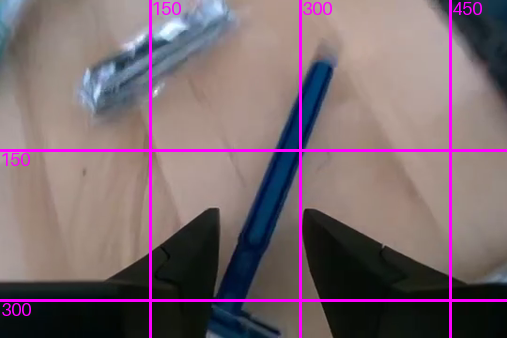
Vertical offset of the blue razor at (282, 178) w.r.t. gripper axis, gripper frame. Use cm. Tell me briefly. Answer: About 1.4 centimetres up.
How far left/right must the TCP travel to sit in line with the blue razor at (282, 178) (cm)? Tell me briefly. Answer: Looks like 0.7 centimetres to the right.
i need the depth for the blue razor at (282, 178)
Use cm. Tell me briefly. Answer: 11.3 centimetres, roughly.
